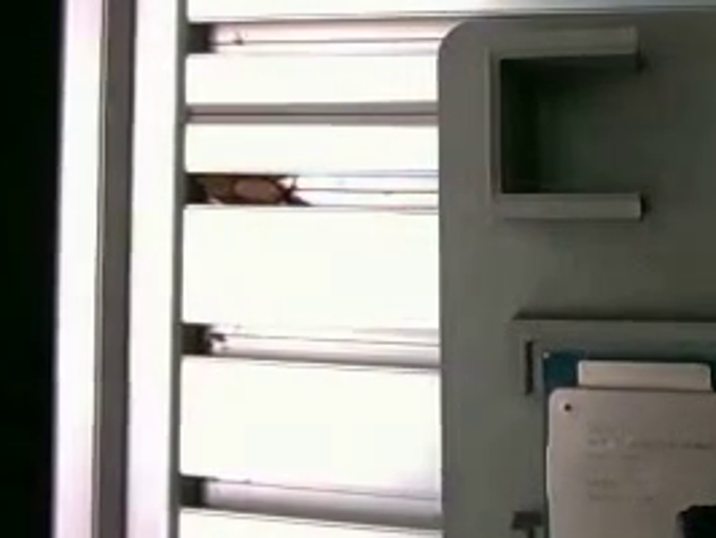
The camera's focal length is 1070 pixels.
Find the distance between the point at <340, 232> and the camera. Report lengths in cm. 27 centimetres.
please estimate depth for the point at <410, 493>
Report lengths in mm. 264 millimetres.
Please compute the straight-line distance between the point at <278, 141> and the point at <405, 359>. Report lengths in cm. 6 centimetres.
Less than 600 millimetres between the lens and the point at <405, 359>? Yes.
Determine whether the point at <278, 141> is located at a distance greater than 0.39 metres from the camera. No.
